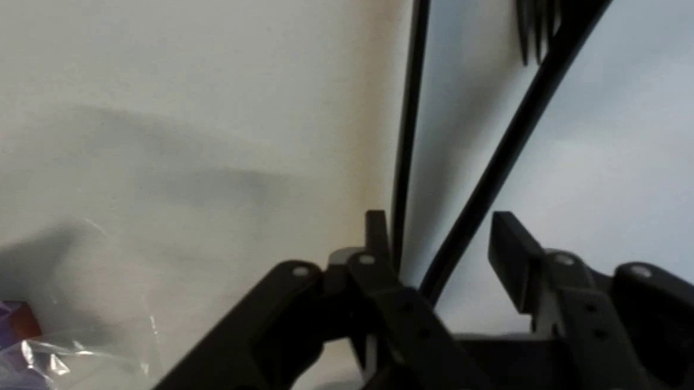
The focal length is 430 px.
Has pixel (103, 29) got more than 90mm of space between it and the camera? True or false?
True
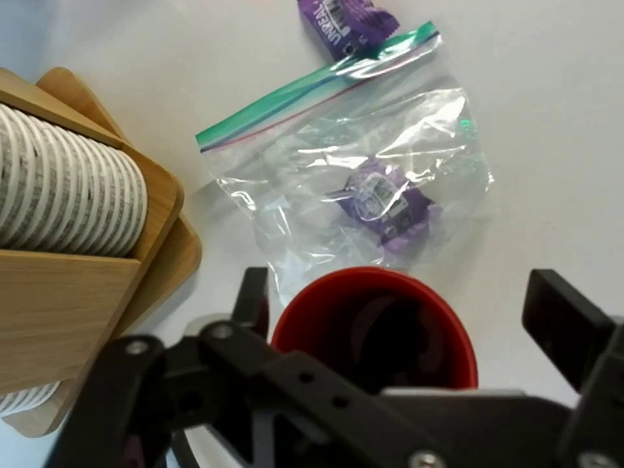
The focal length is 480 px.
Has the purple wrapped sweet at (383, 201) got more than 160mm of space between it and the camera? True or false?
True
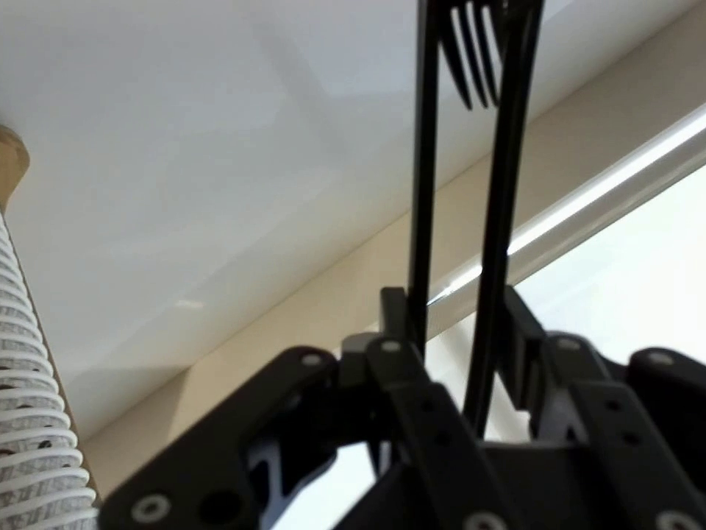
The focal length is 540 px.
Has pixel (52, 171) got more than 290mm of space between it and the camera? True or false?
True
